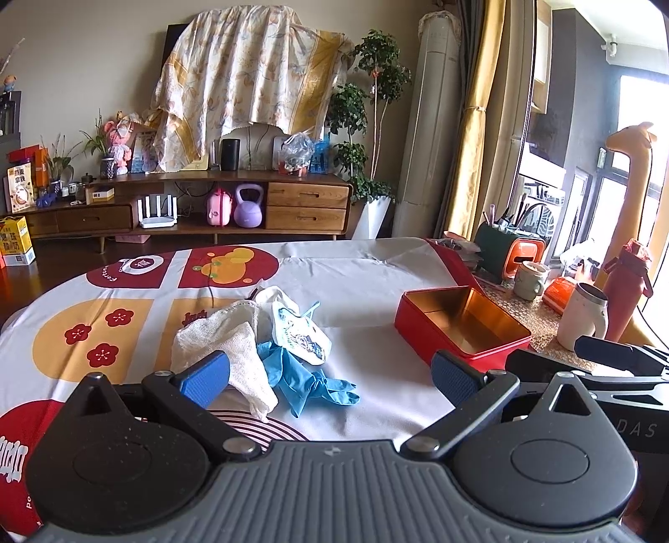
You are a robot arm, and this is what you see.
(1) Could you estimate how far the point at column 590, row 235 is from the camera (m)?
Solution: 2.22 m.
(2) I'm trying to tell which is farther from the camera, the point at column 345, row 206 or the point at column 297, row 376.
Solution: The point at column 345, row 206 is more distant.
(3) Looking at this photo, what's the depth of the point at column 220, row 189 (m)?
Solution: That's 1.69 m.
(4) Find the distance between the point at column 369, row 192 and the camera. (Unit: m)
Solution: 1.83 m.
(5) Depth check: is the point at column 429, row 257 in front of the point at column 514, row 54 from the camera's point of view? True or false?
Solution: true
